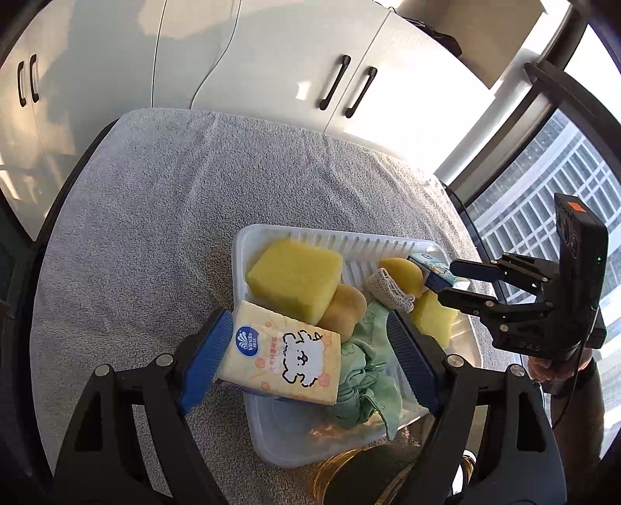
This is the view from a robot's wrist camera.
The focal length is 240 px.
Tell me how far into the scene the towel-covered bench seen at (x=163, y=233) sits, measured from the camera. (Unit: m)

0.199m

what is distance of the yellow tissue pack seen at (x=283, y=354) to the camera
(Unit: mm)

131mm

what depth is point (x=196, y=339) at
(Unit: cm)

8.3cm

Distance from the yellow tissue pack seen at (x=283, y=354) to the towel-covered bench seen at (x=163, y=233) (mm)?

160mm

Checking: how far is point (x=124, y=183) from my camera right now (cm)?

20.6cm

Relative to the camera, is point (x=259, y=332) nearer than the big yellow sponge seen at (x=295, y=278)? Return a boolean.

true

